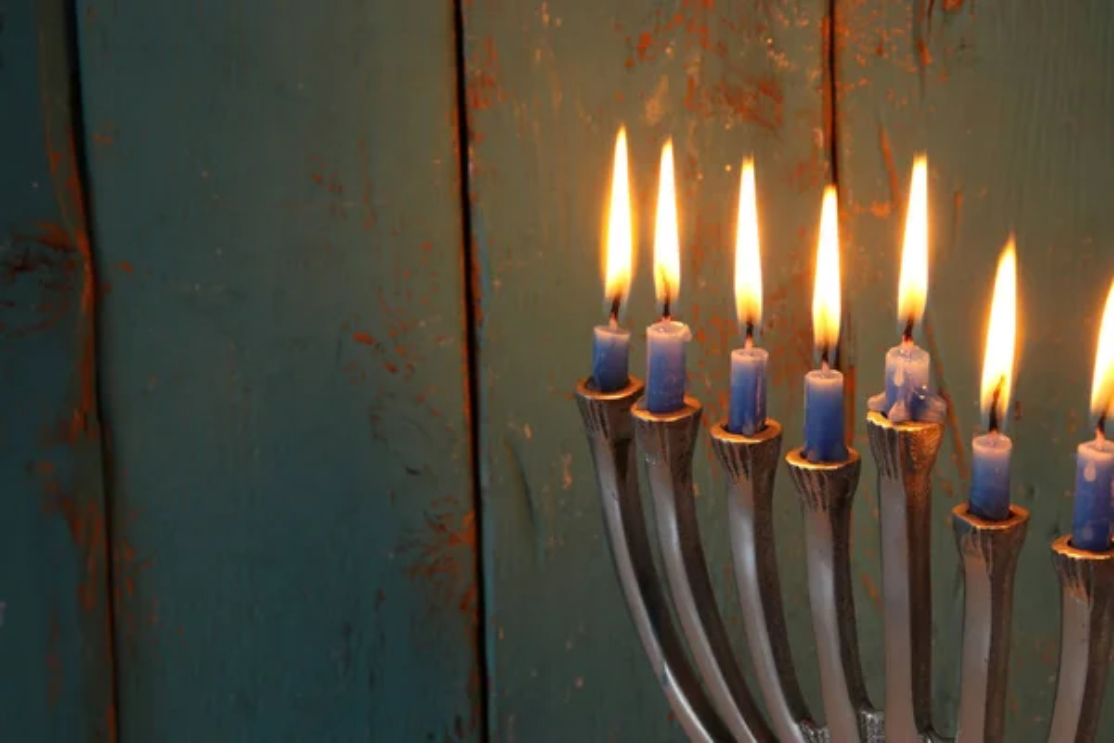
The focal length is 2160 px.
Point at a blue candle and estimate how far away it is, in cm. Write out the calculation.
Pixel: (997, 398)
Edge pixels: (986, 517), (1009, 242)
Size in the image = sqrt((1009 - 986)^2 + (517 - 242)^2) = 276 px
True size: about 5.5 cm
Distance = focal length * true size / size in the image = 2160 * 5.5 / 276 = 43.0 cm
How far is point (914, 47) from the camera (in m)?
0.58
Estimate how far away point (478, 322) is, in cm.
60.8
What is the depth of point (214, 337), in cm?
60.1
